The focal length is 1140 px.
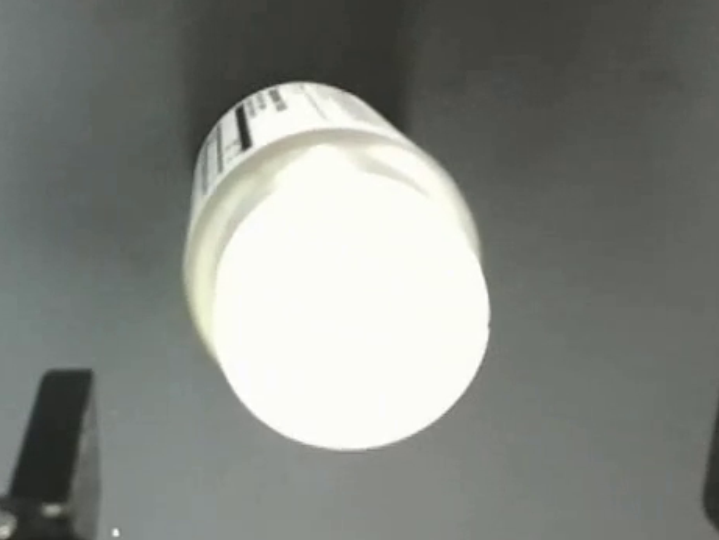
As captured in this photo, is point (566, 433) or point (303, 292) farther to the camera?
point (566, 433)

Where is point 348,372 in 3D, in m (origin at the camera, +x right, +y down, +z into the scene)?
(-0.002, 0.015, 0.173)

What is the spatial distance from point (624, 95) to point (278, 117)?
99 millimetres

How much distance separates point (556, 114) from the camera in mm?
278

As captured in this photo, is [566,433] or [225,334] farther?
[566,433]

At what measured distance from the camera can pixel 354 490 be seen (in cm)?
29.8

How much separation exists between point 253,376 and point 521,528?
6.09 inches

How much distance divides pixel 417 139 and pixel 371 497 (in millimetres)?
93

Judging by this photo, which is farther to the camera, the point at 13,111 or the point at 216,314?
the point at 13,111

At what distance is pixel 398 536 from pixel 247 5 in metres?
0.141

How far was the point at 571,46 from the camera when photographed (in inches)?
10.77

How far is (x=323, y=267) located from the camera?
0.563 ft

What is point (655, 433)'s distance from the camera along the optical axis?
0.304 metres

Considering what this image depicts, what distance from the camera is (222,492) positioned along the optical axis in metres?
0.293

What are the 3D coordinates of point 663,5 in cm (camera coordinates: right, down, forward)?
(6.8, -6.0, 27.4)

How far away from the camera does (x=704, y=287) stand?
295 millimetres

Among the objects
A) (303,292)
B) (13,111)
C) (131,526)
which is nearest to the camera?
(303,292)

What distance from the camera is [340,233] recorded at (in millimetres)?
172

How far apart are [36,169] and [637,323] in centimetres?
15.2

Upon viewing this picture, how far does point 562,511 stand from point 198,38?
6.03 inches

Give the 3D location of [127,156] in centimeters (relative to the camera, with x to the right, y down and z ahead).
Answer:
(-5.5, -2.7, 26.6)

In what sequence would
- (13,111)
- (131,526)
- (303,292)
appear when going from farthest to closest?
(131,526) > (13,111) > (303,292)

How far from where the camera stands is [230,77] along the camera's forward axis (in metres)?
0.265
